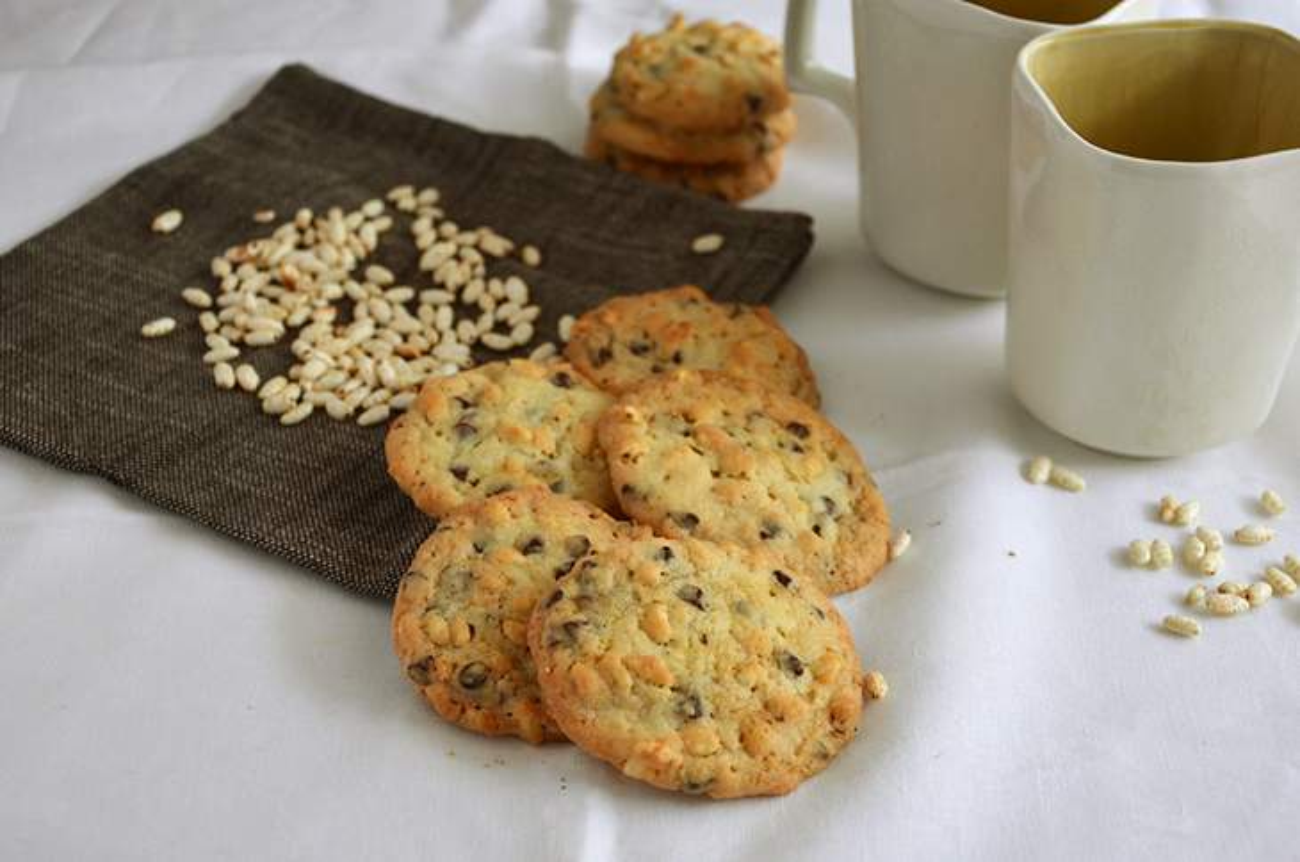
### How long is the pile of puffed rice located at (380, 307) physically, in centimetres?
Probably 11.3 centimetres.

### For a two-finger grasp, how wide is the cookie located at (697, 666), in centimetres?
Close to 7.3 centimetres.

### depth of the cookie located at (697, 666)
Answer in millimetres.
552 millimetres, roughly.

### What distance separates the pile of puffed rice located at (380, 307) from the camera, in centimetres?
Somewhere near 68.8 centimetres.

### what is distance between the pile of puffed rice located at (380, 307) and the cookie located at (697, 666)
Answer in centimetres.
About 17.9 centimetres, straight-line.

